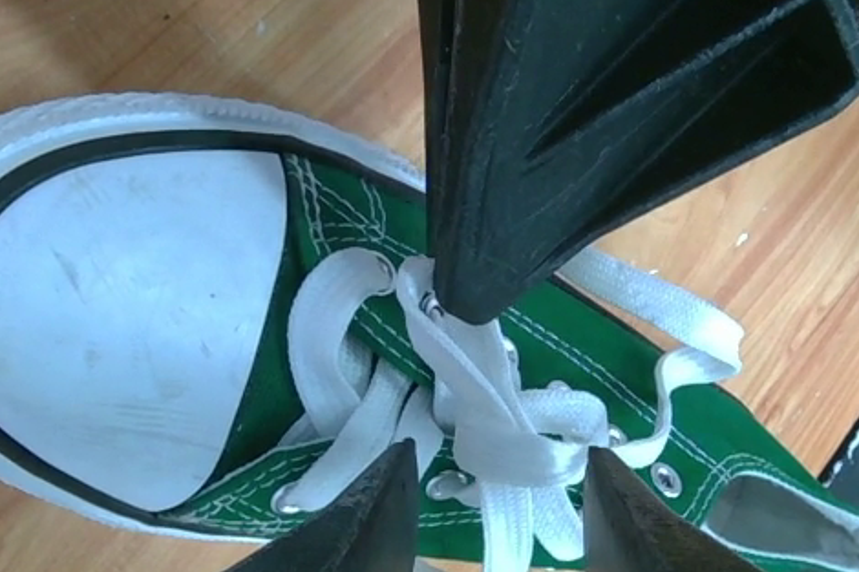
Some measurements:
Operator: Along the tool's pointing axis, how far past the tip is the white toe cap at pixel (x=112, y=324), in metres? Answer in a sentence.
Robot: Moving straight along its axis, the tool tip reaches the level of the white toe cap at pixel (x=112, y=324) after 0.007 m.
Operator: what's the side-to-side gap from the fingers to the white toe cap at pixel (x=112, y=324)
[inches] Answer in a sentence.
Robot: The TCP must translate sideways to align with the white toe cap at pixel (x=112, y=324), by 2.5 in to the left.
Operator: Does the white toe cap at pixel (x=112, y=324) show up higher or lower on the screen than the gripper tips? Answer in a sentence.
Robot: The white toe cap at pixel (x=112, y=324) is higher in the image.
